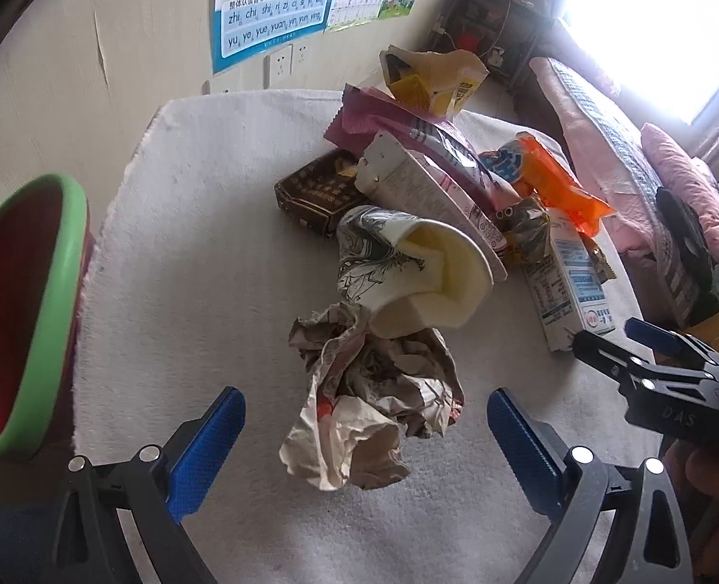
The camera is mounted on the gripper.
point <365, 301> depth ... 11.4 cm
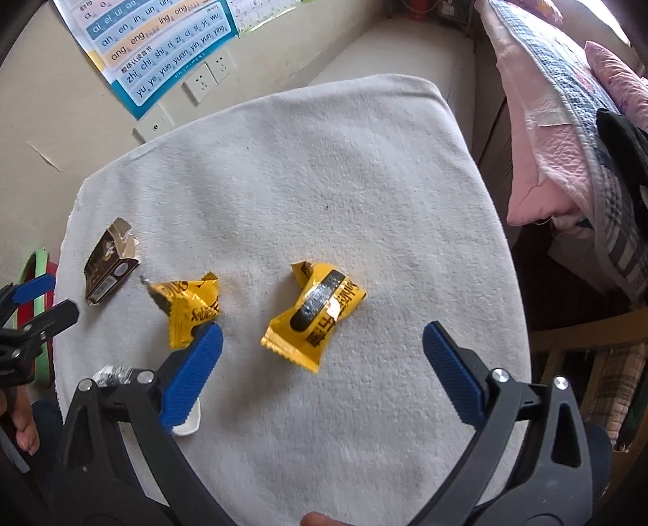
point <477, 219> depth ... 16.5 cm
